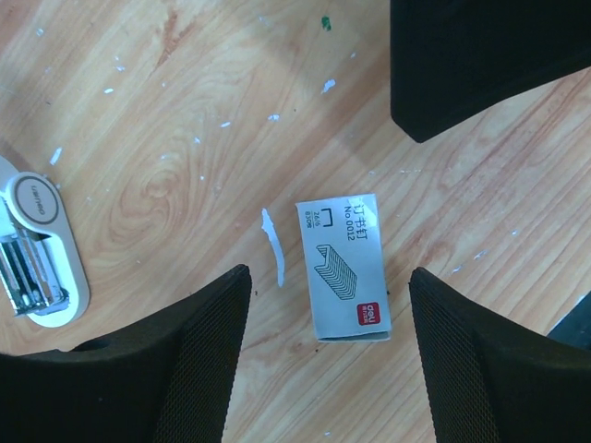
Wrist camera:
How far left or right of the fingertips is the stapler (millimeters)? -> 128 to the left
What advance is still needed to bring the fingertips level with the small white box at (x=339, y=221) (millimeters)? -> 18
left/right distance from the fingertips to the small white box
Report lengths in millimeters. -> 3 to the right
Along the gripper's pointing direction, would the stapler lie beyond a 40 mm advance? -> No.
